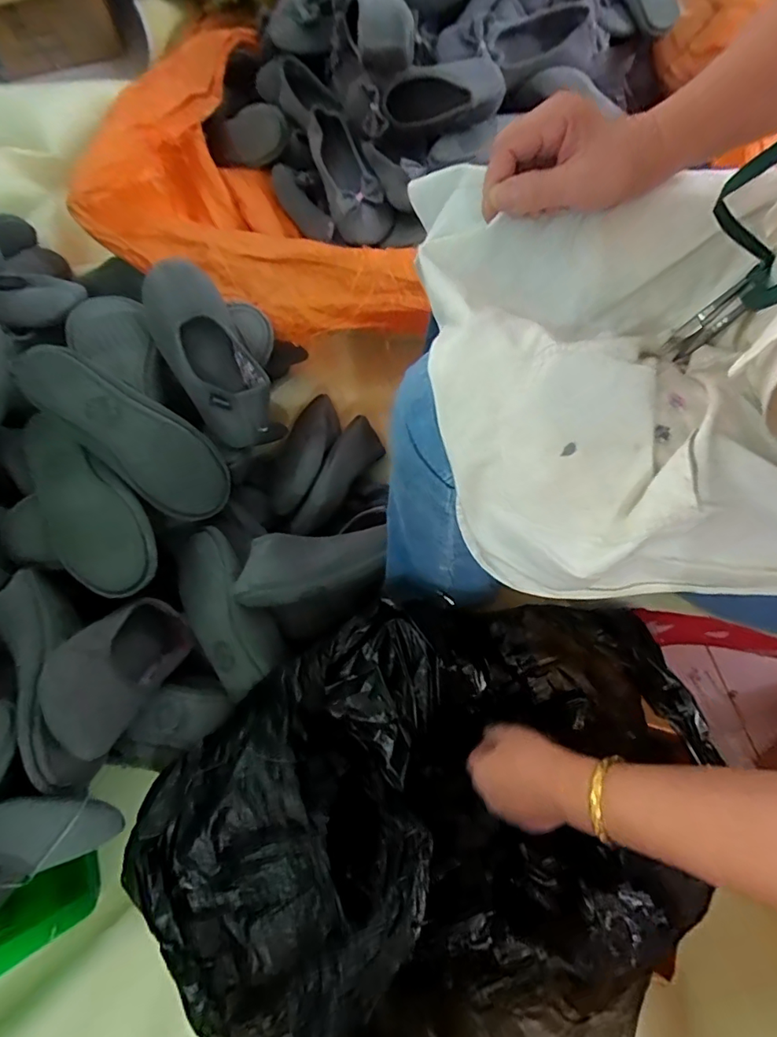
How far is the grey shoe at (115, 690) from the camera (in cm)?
54.7
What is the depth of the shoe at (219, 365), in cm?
64.7
